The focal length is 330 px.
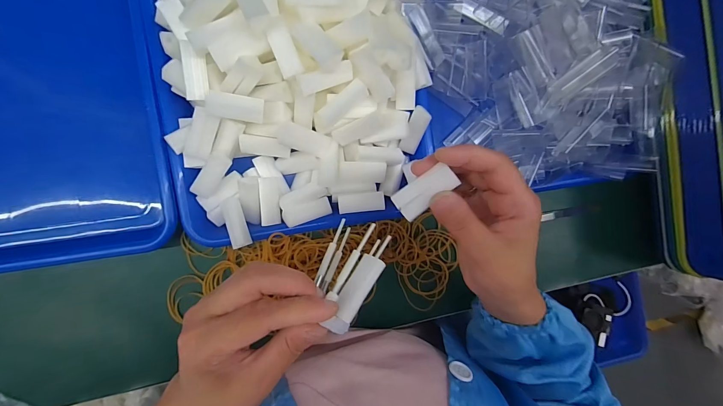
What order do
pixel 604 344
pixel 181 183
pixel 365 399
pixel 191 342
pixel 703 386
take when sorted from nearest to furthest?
pixel 191 342 < pixel 365 399 < pixel 181 183 < pixel 604 344 < pixel 703 386

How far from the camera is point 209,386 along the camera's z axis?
18.9cm

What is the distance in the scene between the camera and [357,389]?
0.834 ft

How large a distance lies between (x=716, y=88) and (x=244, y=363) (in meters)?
0.444

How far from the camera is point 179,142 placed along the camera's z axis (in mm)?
286

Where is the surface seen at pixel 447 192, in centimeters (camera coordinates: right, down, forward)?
(5.7, -0.7, 21.7)

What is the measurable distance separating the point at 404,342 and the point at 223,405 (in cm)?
16.3

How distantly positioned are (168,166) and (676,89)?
1.609 feet

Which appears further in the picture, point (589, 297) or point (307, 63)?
point (589, 297)

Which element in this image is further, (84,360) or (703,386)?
(703,386)

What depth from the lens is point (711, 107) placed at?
296 millimetres

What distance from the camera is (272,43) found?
10.24 inches

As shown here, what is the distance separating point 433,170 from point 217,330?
0.164 meters

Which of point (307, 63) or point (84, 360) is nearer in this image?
point (307, 63)

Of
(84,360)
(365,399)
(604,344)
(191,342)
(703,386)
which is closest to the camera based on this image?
(191,342)

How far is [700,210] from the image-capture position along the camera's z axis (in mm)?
317

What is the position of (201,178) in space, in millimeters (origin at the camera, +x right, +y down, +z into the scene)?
(-143, -22, 293)

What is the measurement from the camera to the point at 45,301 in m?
0.339

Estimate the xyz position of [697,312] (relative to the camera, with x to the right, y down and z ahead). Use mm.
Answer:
(1253, 409, 1222)

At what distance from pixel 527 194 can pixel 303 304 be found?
0.531 feet

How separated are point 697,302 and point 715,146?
4.002 feet

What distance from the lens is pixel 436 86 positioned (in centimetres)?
33.0

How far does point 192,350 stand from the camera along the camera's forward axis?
18.0 cm
